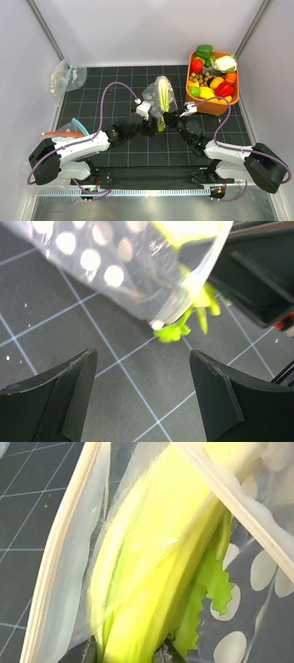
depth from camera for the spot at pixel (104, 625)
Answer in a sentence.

The spot at pixel (104, 625) has a depth from the camera of 12.6 cm.

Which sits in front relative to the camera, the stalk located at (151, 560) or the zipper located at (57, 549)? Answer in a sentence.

Of the stalk located at (151, 560) and the zipper located at (57, 549), the one in front from the camera's view is the stalk.

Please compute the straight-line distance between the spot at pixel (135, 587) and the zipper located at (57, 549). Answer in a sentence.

A string stretched from the spot at pixel (135, 587) to the zipper located at (57, 549) would measure 4.2 cm.

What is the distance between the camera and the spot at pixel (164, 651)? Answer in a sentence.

The camera sees the spot at pixel (164, 651) at a depth of 12.3 cm.

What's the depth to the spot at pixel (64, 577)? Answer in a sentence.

The photo places the spot at pixel (64, 577) at a depth of 15.1 cm.

